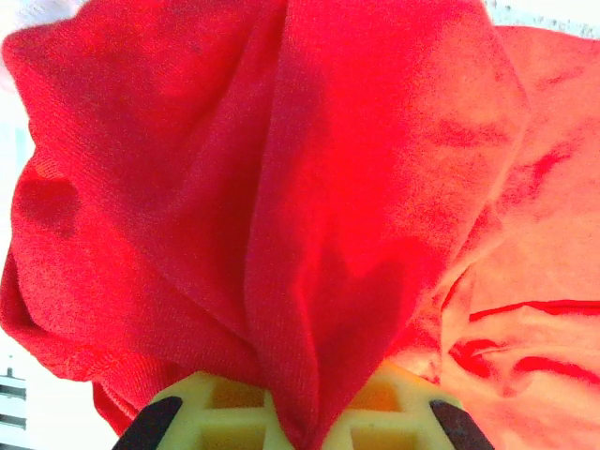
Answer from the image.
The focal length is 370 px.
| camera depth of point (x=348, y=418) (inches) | 2.3 |
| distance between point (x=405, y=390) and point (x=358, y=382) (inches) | 0.3 |
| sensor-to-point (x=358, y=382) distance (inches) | 2.7 |
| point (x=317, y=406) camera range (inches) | 2.4 |
